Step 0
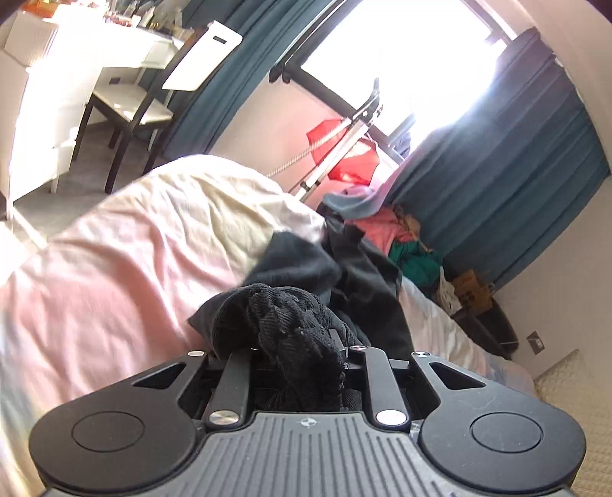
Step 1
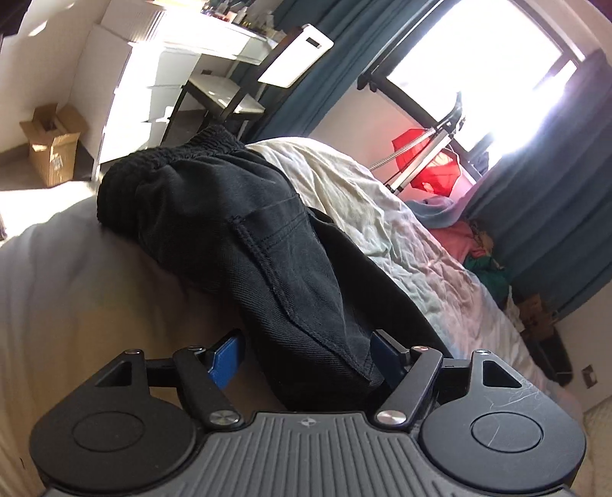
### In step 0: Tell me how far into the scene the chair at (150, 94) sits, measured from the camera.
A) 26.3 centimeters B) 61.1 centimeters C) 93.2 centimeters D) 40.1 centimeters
C

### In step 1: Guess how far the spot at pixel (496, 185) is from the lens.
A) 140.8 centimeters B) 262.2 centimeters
A

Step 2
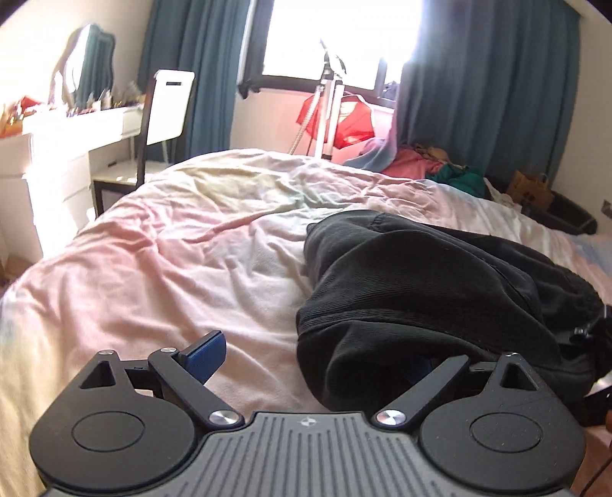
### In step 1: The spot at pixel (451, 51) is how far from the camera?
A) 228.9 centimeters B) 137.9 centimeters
B

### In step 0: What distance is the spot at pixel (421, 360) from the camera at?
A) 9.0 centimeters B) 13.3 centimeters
A

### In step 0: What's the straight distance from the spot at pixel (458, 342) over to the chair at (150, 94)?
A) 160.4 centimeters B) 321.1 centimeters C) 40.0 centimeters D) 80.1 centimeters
A

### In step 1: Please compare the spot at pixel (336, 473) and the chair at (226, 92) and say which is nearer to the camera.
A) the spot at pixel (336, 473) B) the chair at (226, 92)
A

